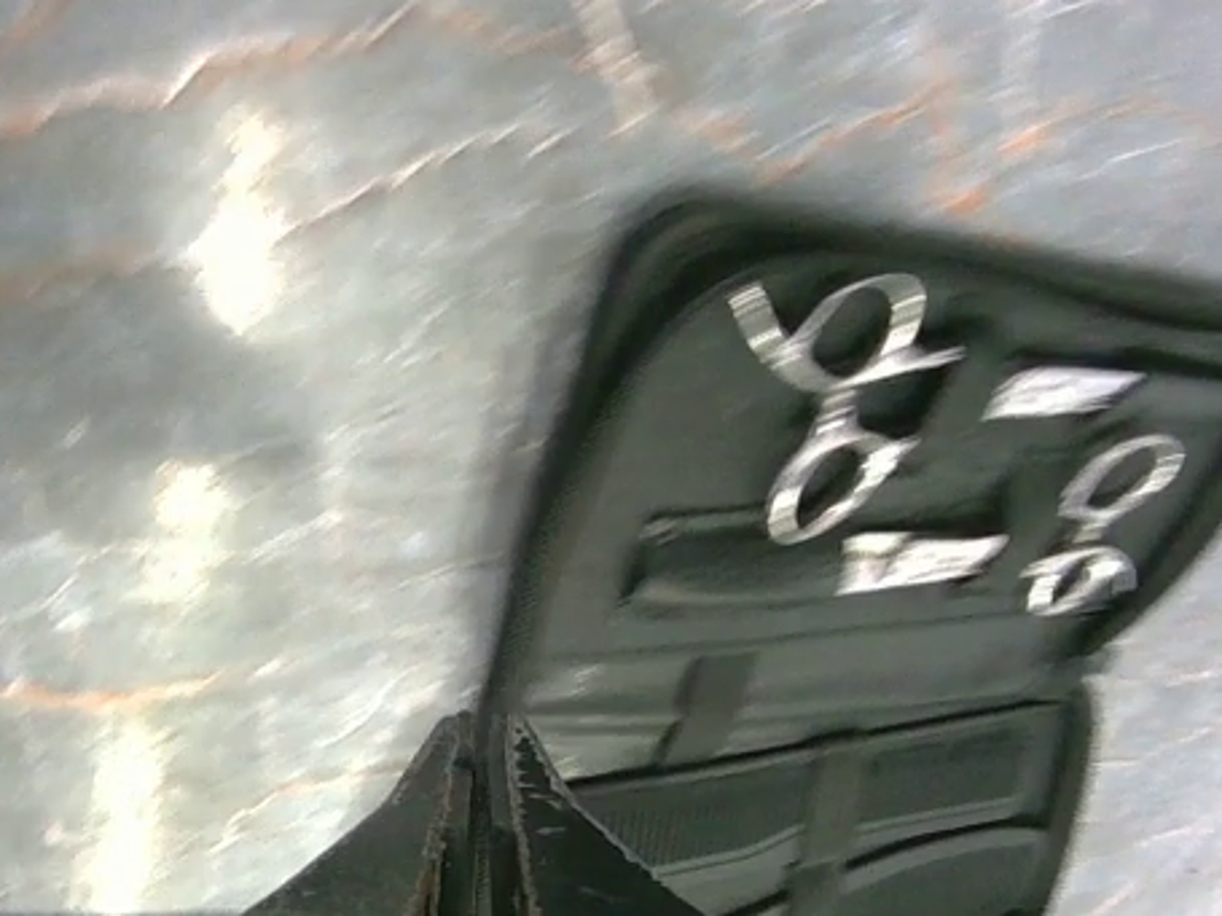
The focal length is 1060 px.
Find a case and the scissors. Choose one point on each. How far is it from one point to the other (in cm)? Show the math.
Case: pixel (833, 764), depth ≈ 27.1 cm
Scissors: pixel (1072, 578), depth ≈ 28.1 cm
Gap across the image ≈ 8.3 cm
Depth gap = 28.1 - 27.1 = 1.0 cm
Distance = √(gap across the image² + depth gap²) = √(8.3² + 1.0²) = 8.4 cm
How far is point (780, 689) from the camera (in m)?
0.250
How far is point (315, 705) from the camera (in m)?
0.199
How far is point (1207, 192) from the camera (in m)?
0.233
